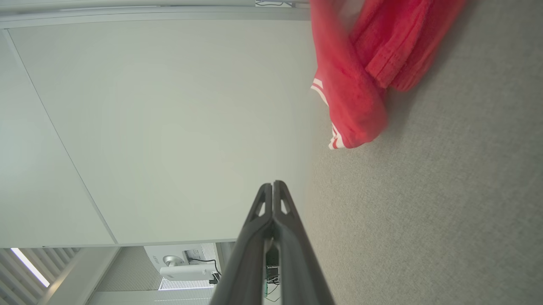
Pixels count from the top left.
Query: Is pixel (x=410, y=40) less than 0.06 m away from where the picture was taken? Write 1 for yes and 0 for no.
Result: 0
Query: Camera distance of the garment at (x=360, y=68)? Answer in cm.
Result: It's 14.6 cm away.
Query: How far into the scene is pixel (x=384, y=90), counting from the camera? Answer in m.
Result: Approximately 0.157 m.
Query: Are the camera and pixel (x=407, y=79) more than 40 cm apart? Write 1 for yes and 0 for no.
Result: 0
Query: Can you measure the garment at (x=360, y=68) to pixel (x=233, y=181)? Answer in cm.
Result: Roughly 79.6 cm.
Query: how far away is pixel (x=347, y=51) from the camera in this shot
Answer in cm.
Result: Looks like 14.2 cm.
